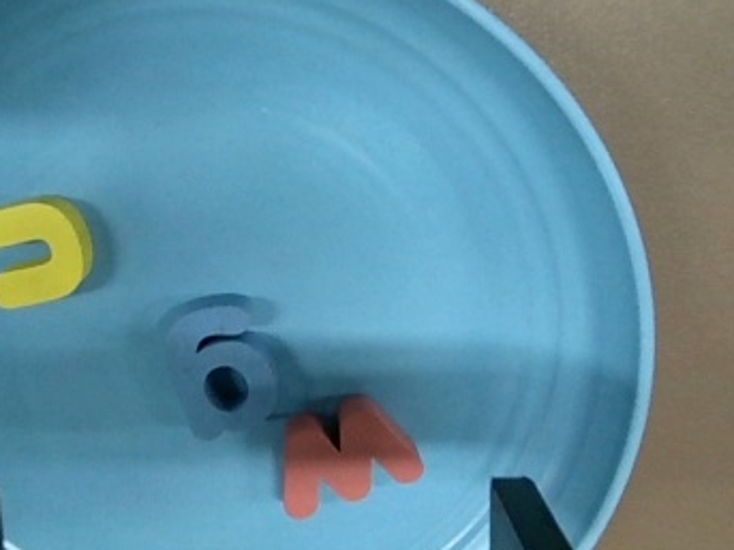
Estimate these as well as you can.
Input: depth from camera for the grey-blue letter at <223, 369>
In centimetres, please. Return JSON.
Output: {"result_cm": 20.2}
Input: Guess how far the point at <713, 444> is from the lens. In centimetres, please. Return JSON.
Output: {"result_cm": 22.5}
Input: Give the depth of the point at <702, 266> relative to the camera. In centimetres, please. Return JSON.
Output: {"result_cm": 20.7}
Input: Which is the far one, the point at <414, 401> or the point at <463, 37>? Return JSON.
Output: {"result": "point at <414, 401>"}
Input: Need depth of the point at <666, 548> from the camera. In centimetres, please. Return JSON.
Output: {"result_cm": 23.5}
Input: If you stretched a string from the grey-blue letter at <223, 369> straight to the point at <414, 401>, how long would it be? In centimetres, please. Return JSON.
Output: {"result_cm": 4.8}
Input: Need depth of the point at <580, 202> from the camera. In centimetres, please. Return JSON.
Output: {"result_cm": 18.1}
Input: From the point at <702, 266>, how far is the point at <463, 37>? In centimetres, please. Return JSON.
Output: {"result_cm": 8.7}
